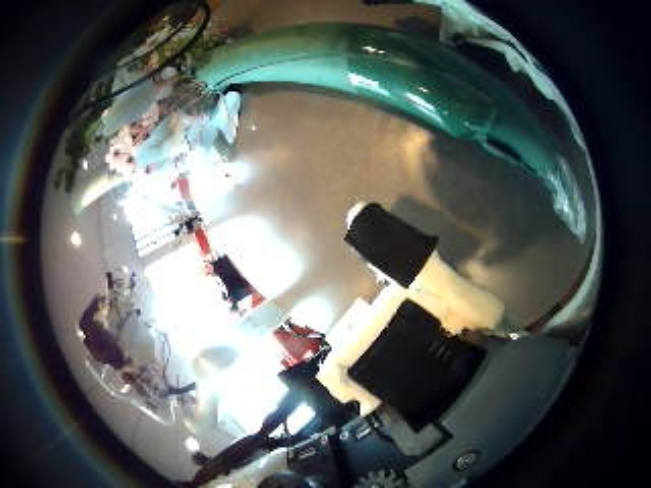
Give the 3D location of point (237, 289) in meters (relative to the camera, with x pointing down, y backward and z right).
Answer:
(0.349, -0.973, -0.593)

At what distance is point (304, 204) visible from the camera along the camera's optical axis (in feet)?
0.420

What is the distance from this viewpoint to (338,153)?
88 mm

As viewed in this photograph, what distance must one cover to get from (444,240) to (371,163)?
6.0cm

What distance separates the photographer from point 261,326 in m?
0.384

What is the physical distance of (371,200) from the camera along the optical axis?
3.52 inches

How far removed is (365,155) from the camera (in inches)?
3.11

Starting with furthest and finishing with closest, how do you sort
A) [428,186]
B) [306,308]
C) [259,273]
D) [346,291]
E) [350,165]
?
1. [259,273]
2. [306,308]
3. [346,291]
4. [350,165]
5. [428,186]

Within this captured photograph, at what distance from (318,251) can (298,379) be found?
1.418 ft

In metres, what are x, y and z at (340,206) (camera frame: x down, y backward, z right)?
(-0.024, -0.106, 0.014)

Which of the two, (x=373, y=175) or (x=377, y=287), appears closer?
(x=373, y=175)

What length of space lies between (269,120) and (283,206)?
0.266 ft

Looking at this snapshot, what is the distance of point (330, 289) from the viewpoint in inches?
6.29

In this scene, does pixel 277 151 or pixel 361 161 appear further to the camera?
pixel 277 151

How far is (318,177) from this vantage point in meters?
0.107

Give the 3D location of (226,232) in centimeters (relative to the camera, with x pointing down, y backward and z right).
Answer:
(-1.8, -34.2, -23.1)

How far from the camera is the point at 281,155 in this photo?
0.389 ft

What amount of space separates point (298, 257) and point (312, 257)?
2.5 centimetres

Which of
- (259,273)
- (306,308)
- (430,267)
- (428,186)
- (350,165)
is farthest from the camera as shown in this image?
(259,273)

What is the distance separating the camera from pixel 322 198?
113 mm

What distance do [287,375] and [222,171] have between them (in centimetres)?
53.1

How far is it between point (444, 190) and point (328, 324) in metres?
0.211
